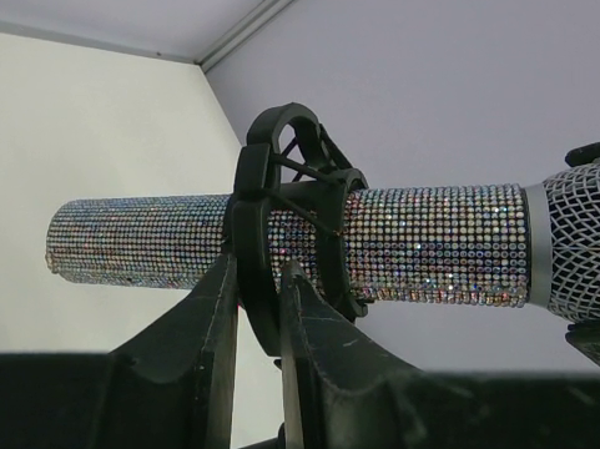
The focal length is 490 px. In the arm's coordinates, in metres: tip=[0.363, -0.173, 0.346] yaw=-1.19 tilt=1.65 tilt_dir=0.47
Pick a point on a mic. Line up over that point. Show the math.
Mic: at (555, 245)
Where the gripper would land: (256, 271)
Error right in the picture ≈ 0.045 m
Error up in the picture ≈ -0.003 m
Picture right, in the arm's axes = (cos(yaw), sin(yaw)) = (cos(-1.19), sin(-1.19)) = (0.372, -0.928)
Picture up, in the arm's axes = (-sin(yaw), cos(yaw)) = (0.928, 0.372)
Move = error right × picture right + error up × picture up = 0.045 × (0.372, -0.928) + (-0.003) × (0.928, 0.372) = (0.014, -0.043) m
Goal = tip + move = (0.363, -0.173) + (0.014, -0.043) = (0.377, -0.216) m
Length of the move = √(0.014² + (-0.043)²) = 0.045 m
Already lined up (within 0.02 m)? 0.045 ≥ 0.02, so no
